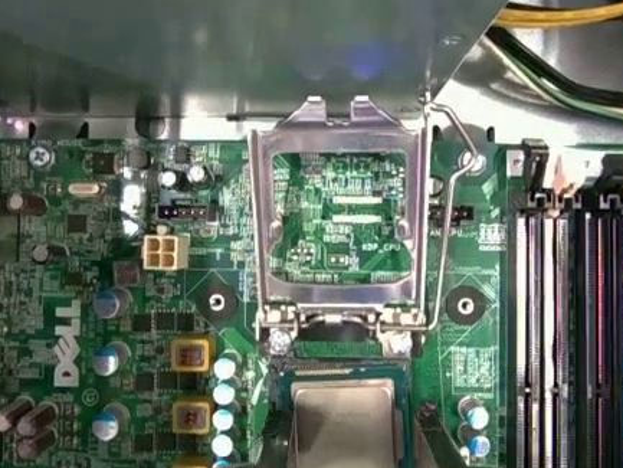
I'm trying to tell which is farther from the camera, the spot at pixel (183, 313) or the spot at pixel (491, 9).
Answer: Between the spot at pixel (183, 313) and the spot at pixel (491, 9), the object deeper in the scene is the spot at pixel (183, 313).
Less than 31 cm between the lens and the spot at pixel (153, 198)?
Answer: Yep.
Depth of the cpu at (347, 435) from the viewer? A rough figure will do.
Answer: The z-distance from the camera to the cpu at (347, 435) is 17 cm.
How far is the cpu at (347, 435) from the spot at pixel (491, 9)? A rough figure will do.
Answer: The 3D distance between the cpu at (347, 435) and the spot at pixel (491, 9) comes to 12 cm.
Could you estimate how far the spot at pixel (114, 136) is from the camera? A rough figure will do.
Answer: The camera sees the spot at pixel (114, 136) at a depth of 19 cm.
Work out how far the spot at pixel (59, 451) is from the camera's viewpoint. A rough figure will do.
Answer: The image puts the spot at pixel (59, 451) at a depth of 18 cm.
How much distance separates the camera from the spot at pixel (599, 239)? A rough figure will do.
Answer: The range from the camera to the spot at pixel (599, 239) is 16 cm.
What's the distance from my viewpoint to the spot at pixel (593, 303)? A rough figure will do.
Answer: The depth at the spot at pixel (593, 303) is 17 cm.
